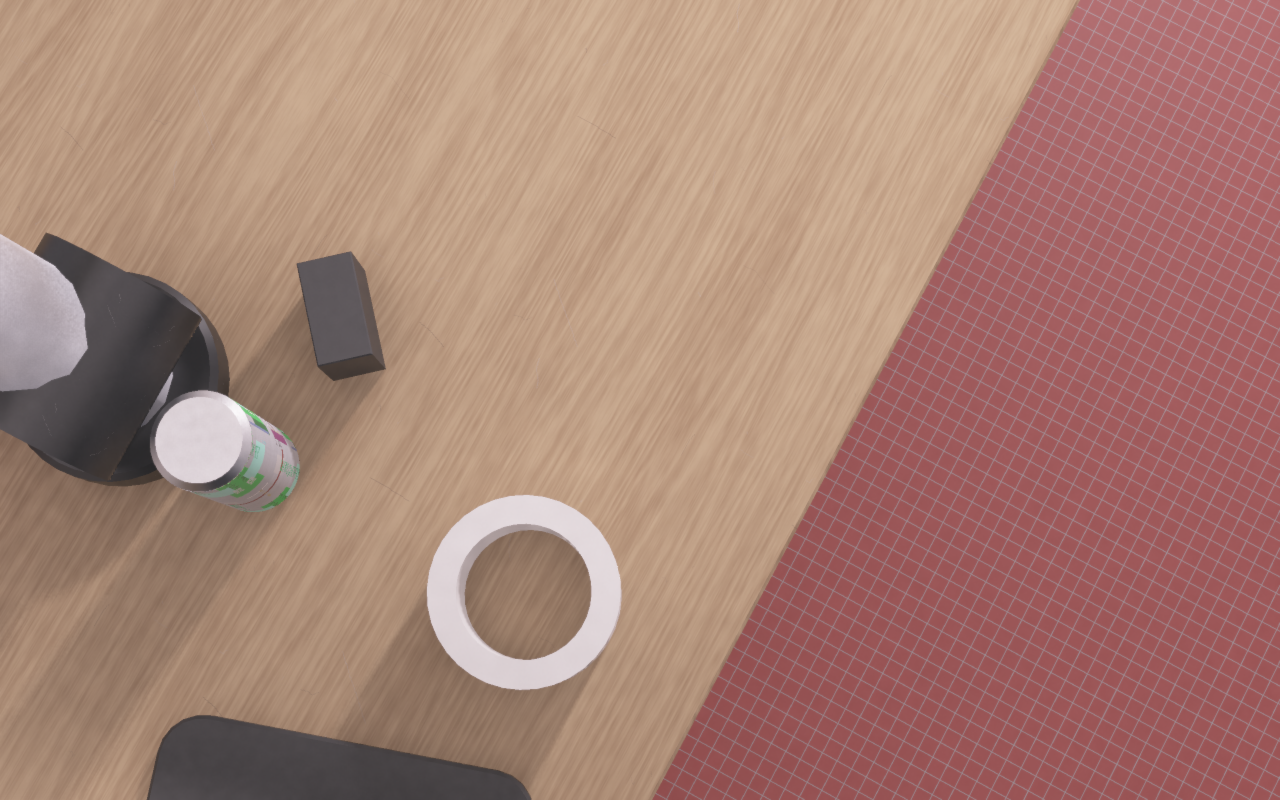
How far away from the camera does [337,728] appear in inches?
39.46

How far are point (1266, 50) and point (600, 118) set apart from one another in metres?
0.98

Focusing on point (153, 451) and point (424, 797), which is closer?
point (153, 451)

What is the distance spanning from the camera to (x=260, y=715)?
3.292ft

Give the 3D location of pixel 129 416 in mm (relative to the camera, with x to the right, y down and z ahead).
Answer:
(-273, 9, 926)

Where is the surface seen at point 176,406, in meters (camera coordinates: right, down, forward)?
(-0.240, 0.003, 0.895)

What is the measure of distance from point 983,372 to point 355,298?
0.88 meters

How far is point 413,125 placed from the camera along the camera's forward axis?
41.57 inches

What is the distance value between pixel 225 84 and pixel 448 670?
38.3cm

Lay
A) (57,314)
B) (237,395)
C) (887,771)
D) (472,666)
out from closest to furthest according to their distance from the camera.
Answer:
(57,314), (472,666), (237,395), (887,771)

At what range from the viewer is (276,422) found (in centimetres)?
102.9

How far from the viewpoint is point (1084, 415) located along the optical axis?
1.70 metres

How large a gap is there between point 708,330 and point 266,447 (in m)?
0.27

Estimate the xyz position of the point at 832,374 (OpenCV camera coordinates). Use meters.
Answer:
(0.115, -0.015, 1.032)

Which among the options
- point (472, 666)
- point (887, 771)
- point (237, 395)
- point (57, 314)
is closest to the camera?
point (57, 314)

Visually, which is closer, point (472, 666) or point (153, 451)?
point (153, 451)

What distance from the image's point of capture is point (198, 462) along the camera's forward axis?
89.1cm

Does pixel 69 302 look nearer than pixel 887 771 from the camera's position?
Yes

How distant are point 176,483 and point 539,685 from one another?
0.743 feet

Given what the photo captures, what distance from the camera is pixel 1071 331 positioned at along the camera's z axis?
5.627ft

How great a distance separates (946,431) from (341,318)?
0.86 meters

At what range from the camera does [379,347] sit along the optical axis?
102.4cm

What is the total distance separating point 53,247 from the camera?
912 mm
